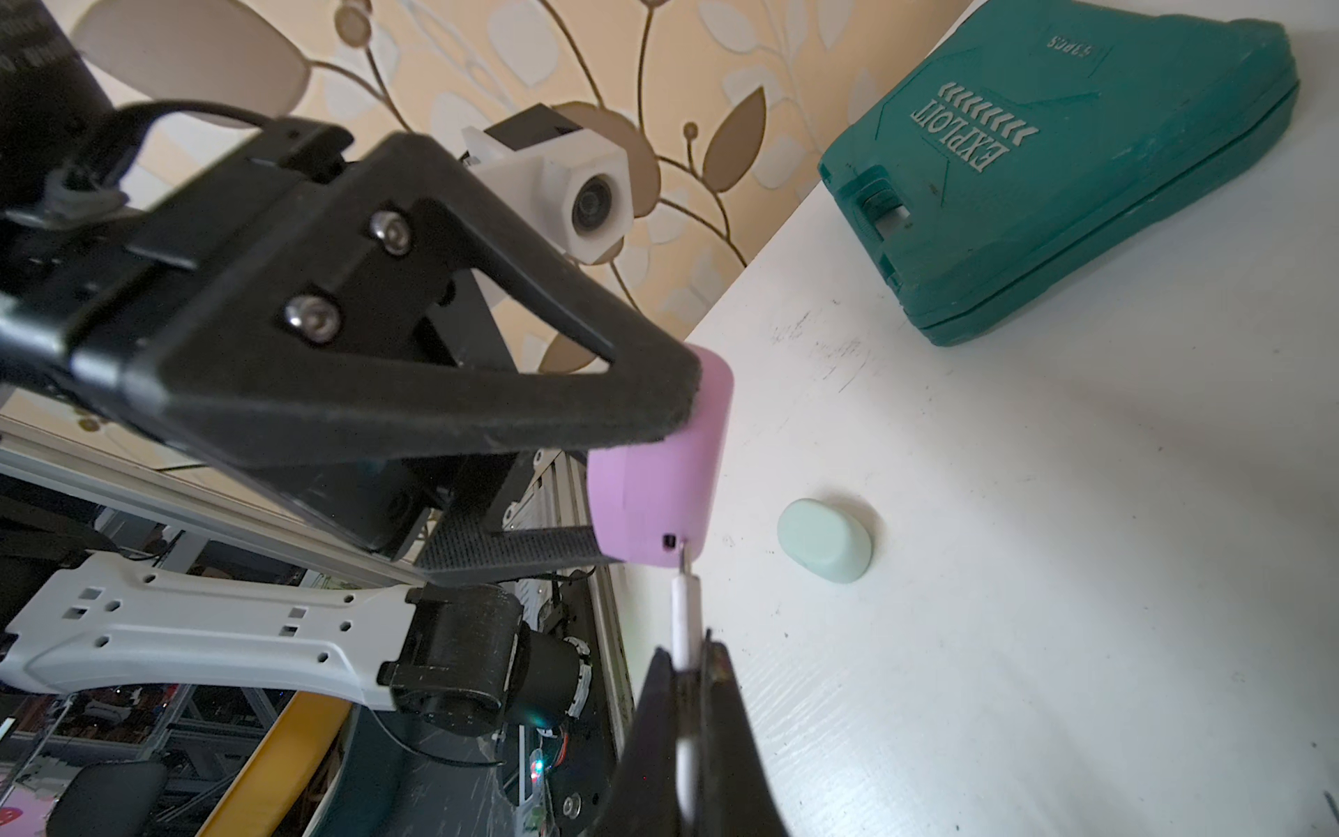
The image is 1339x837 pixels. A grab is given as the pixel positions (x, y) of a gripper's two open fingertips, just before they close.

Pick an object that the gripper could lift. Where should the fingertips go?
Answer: [[807, 591], [850, 499]]

